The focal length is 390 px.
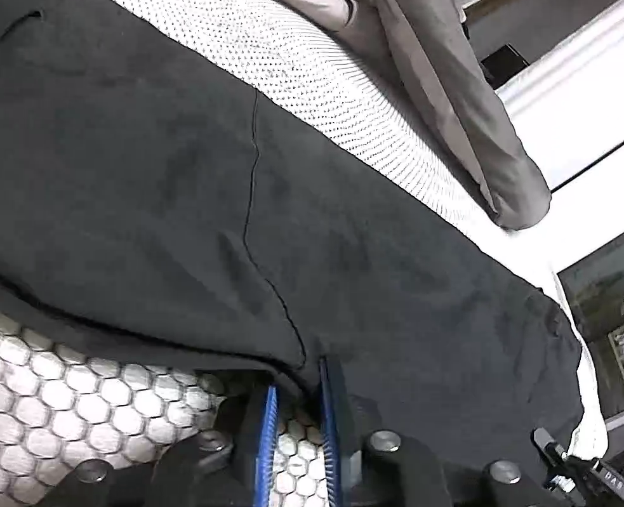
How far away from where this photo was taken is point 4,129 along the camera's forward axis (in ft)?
0.43

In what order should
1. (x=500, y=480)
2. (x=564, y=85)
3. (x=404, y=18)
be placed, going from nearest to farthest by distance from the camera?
(x=500, y=480) → (x=404, y=18) → (x=564, y=85)

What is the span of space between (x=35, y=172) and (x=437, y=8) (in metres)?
0.73

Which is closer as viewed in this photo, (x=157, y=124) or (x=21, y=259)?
(x=21, y=259)

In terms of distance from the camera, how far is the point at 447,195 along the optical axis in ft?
2.12

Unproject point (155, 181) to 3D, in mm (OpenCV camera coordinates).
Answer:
(-75, -35, 176)

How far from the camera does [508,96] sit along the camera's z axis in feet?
7.23

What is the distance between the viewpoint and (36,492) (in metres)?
0.08

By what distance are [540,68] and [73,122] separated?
2727mm

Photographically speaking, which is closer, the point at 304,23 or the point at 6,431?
the point at 6,431

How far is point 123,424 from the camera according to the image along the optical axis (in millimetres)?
119

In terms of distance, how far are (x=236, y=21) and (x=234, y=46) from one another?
0.291 ft

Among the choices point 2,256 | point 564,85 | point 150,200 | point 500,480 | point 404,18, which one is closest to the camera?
point 500,480

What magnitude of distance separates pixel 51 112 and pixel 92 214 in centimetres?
7.0

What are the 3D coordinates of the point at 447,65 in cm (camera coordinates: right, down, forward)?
(24.7, -34.2, 62.2)

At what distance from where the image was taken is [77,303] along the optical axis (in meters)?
0.12

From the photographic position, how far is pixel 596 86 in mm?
1909

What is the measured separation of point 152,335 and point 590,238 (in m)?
2.53

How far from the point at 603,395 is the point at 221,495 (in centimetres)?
241.8

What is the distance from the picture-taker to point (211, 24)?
0.37 metres

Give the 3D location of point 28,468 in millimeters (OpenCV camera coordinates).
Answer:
(-87, 66, 83)

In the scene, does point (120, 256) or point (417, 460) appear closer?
point (417, 460)

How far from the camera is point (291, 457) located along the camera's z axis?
16.4 centimetres
